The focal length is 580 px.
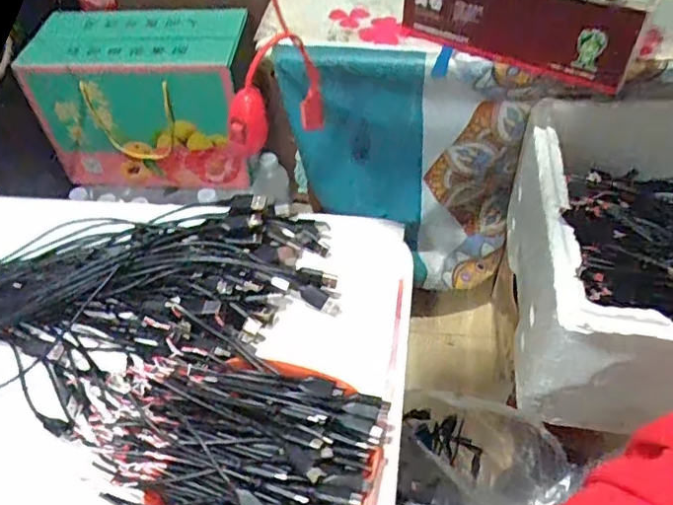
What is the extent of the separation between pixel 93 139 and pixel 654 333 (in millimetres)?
800

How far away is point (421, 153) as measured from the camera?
80.3 centimetres

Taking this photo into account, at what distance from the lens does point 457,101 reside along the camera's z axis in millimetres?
712

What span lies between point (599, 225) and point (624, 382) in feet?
0.531

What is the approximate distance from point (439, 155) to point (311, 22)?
24.5 cm

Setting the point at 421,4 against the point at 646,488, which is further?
the point at 421,4

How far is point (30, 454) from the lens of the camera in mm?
410

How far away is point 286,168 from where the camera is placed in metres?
1.049

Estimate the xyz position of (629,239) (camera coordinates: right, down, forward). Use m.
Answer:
(0.302, -0.014, 0.615)

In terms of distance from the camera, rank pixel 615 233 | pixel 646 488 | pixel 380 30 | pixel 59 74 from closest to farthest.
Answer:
pixel 646 488 → pixel 615 233 → pixel 380 30 → pixel 59 74

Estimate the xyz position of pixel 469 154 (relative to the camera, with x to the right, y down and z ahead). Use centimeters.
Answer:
(18.1, -13.4, 80.3)

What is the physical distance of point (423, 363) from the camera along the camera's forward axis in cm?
102.3

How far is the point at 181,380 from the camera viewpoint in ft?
1.286

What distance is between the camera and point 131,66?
78.8cm

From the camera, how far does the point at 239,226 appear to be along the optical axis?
503 mm

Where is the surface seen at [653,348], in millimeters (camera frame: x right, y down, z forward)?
(290, 88, 547)

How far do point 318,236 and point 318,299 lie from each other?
69 mm

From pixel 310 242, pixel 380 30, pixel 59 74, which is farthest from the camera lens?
pixel 59 74

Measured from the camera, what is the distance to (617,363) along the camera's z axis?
0.579 m

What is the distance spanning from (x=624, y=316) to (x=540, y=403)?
175mm

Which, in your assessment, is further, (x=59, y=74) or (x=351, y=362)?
(x=59, y=74)

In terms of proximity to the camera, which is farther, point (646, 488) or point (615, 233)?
point (615, 233)

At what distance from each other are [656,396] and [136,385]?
506 millimetres
